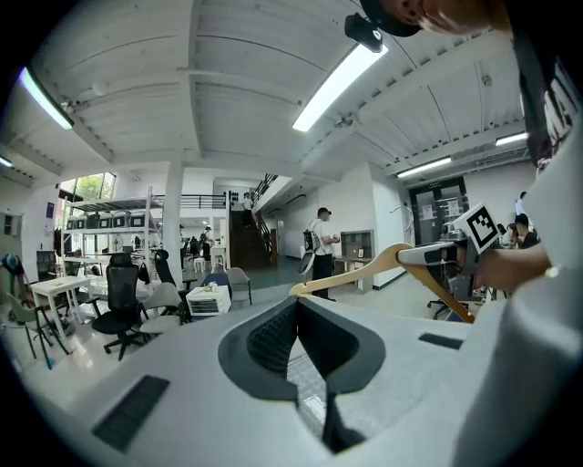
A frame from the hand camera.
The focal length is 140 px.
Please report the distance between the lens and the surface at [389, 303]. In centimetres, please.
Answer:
190.2cm from the camera.
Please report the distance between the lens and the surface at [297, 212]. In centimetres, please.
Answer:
501.9cm from the camera.
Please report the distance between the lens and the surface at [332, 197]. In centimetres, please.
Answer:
359.0cm from the camera.
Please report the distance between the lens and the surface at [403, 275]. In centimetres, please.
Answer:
296.7cm from the camera.
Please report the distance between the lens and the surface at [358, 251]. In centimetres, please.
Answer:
288.8cm from the camera.
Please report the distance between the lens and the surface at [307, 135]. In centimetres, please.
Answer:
192.1cm from the camera.
